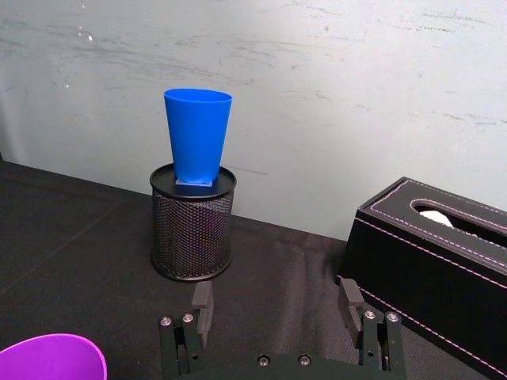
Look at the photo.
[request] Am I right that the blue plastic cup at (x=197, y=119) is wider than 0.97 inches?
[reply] Yes.
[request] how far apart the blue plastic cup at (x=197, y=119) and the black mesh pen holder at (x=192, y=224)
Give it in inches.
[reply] 3.7
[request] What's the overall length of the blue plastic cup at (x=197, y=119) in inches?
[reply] 3.8
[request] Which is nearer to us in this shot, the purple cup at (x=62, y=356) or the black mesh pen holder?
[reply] purple cup
